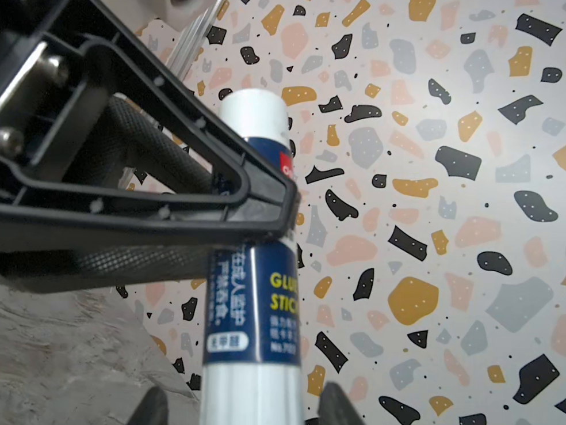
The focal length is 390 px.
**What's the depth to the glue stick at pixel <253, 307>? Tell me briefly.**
Depth: 9.4 cm.

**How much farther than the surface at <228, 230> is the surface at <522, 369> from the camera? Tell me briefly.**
by 41.1 cm

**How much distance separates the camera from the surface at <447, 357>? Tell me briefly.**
Depth: 53.7 cm.

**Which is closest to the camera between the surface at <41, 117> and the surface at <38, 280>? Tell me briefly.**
The surface at <41, 117> sits closer.

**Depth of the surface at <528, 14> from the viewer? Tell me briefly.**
About 55.0 cm.

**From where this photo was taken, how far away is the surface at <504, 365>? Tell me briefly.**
Roughly 51.2 cm.

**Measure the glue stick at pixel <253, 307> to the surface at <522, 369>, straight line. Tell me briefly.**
I get 52.2 cm.

